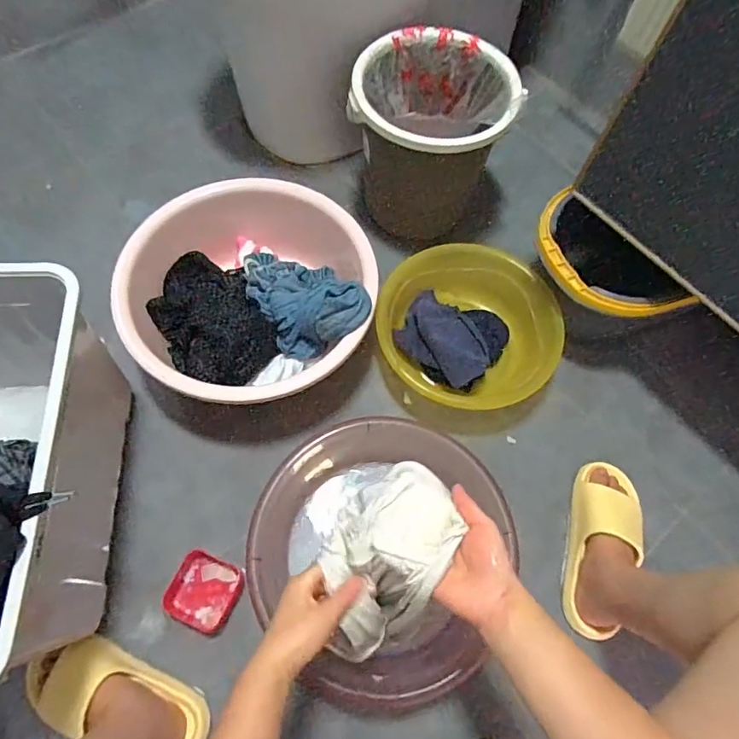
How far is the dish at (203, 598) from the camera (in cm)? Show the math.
Edge pixels: (220, 559), (185, 626)
Real size ≈ 10.9 cm
Apparent size = √((220 − 185)² + (626 − 559)²) = 76 px
Focal length ≈ 500 px
Depth = focal length × real size ÷ apparent size = 500 × 10.9 ÷ 76 = 71.7 cm
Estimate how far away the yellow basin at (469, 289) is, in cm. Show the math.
Edge pixels: (375, 330), (565, 330)
Real size ≈ 32.6 cm
Apparent size = 565 − 375 = 190 px
Depth = focal length × real size ÷ apparent size = 500 × 32.6 ÷ 190 = 85.8 cm
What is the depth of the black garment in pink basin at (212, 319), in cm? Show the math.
Edge pixels: (177, 260), (246, 385)
Real size ≈ 22.9 cm
Apparent size = √((246 − 177)² + (385 − 260)²) = 143 px
Depth = focal length × real size ÷ apparent size = 500 × 22.9 ÷ 143 = 80.1 cm
